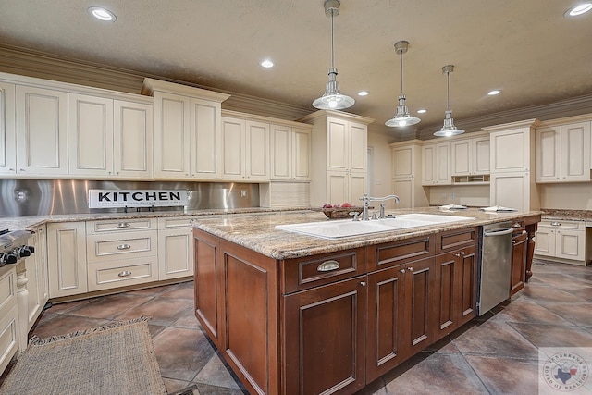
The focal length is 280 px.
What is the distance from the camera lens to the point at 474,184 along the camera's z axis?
5617 mm

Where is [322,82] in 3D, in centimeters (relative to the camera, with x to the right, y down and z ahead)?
(37, -161, 391)

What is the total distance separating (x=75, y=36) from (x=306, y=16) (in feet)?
7.42

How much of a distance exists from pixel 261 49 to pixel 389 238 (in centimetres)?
253

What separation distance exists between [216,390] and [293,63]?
3.24 meters

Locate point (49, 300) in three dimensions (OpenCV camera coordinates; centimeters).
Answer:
(-243, 101, 274)

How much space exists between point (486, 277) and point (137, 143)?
3.80 meters

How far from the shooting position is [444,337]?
6.76ft

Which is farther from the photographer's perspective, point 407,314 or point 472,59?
point 472,59

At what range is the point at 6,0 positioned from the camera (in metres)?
2.19

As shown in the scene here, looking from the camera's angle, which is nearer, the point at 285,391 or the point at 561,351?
the point at 285,391

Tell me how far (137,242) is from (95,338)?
3.82 feet

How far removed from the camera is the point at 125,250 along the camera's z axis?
119 inches

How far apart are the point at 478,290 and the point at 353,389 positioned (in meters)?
1.45

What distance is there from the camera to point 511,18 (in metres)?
2.45

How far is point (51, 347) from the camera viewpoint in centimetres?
197

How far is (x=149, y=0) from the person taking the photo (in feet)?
7.25

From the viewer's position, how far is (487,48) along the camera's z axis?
2.97 metres

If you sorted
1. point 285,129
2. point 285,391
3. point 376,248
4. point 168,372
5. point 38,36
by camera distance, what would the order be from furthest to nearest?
point 285,129 → point 38,36 → point 168,372 → point 376,248 → point 285,391

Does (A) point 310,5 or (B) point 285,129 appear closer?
(A) point 310,5

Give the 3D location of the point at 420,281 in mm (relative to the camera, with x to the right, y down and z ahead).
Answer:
(764, 517, 1705)

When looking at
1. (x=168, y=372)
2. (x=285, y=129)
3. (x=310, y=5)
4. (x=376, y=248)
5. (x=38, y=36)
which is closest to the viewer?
(x=376, y=248)

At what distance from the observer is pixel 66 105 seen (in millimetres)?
2922
